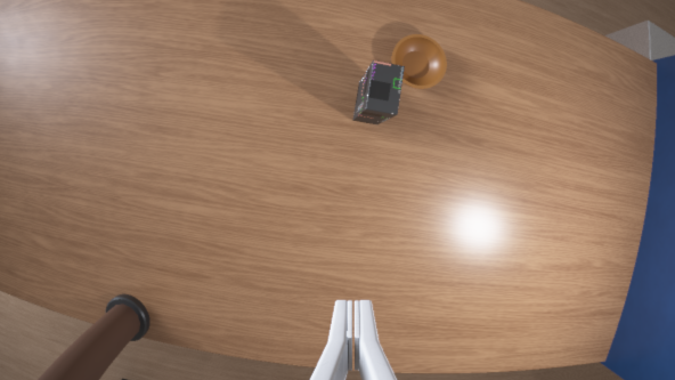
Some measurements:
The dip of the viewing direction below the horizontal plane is 84°.
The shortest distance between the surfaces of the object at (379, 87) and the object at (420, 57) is 2 cm.
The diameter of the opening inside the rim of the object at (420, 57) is 8 cm.
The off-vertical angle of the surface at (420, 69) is 89°.
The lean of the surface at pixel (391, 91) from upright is 90°.
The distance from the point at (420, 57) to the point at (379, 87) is 19 cm.
